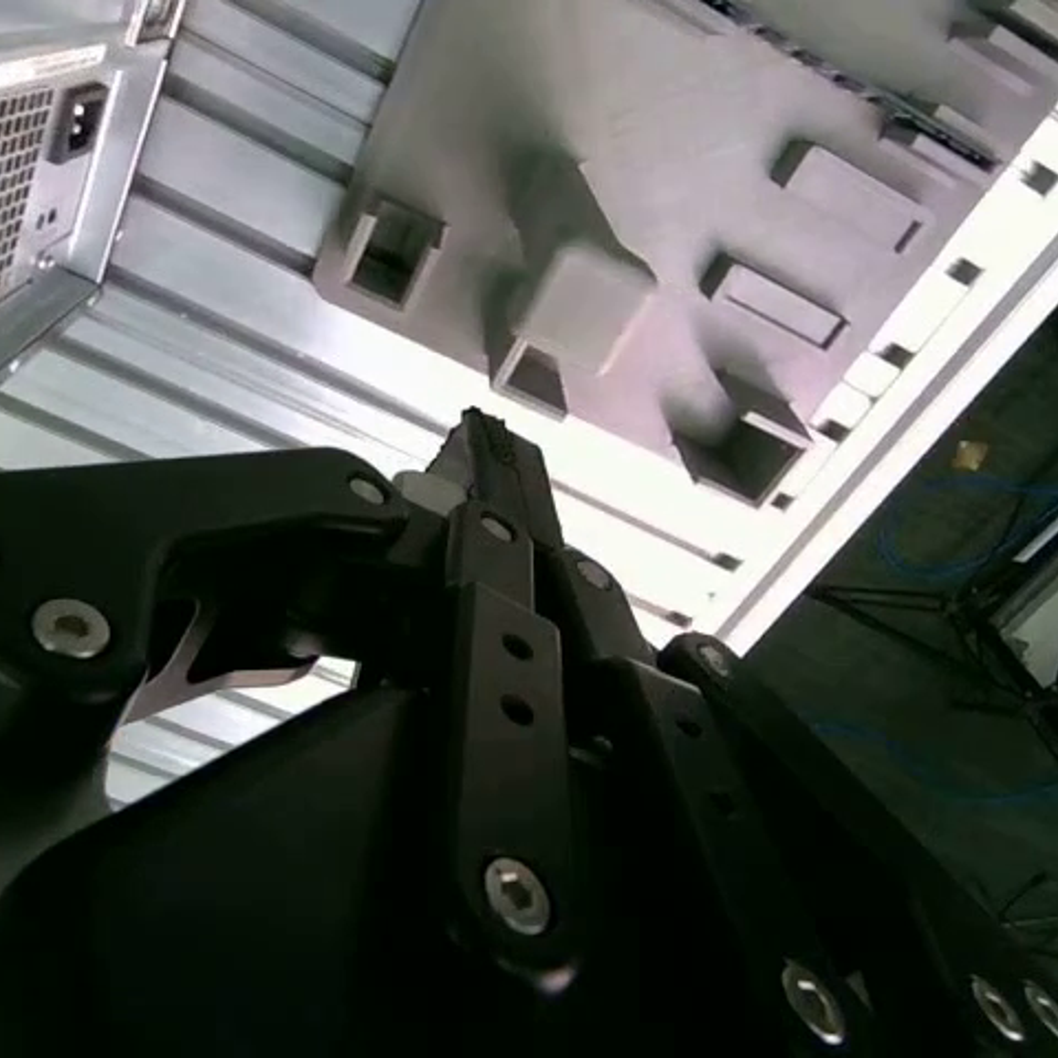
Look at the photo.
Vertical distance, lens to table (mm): 357
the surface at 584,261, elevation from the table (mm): 146
